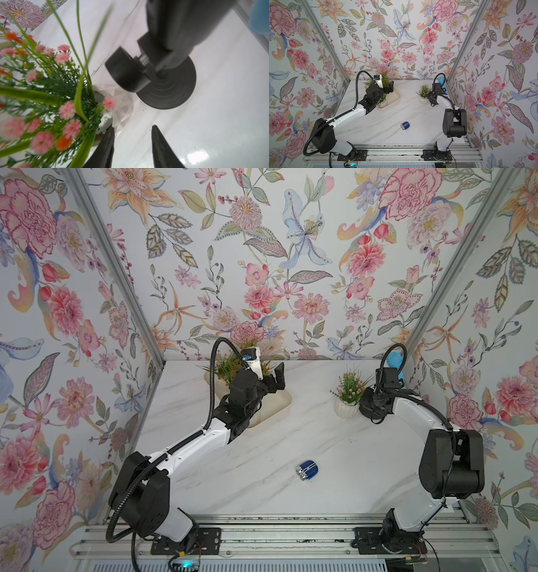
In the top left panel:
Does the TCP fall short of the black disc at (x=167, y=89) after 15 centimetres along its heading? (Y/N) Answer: N
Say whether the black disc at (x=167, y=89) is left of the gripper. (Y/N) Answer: N
